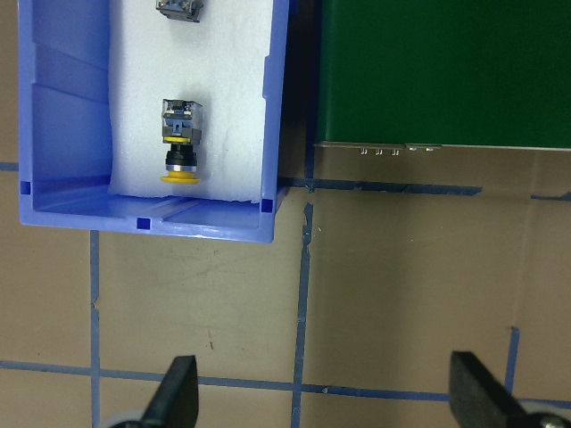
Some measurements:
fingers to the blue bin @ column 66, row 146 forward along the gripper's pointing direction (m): 0.21
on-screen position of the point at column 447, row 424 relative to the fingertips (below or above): below
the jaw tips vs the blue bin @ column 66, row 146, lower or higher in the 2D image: lower
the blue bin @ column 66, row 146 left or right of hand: left
